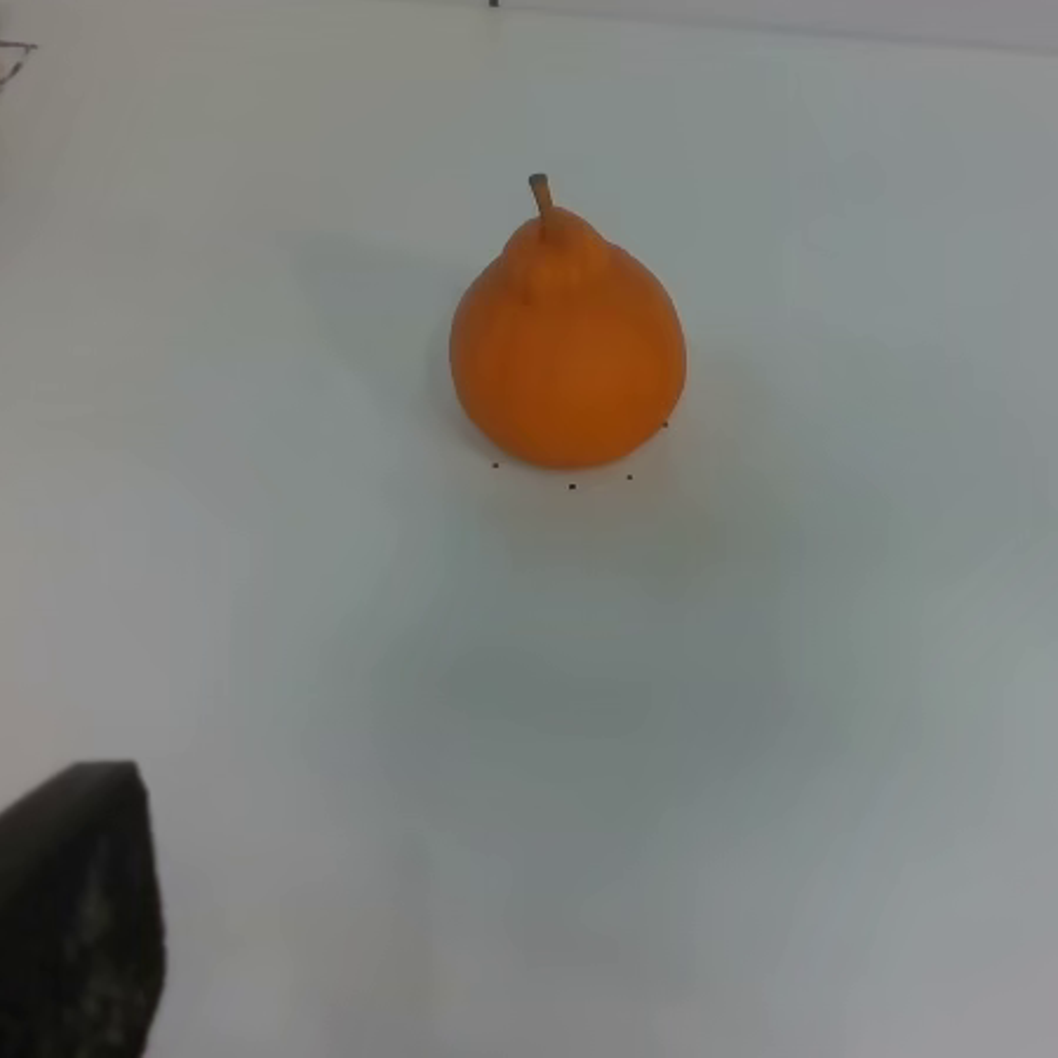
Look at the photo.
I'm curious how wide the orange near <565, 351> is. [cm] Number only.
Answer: 7.5
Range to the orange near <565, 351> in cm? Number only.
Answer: 42.0
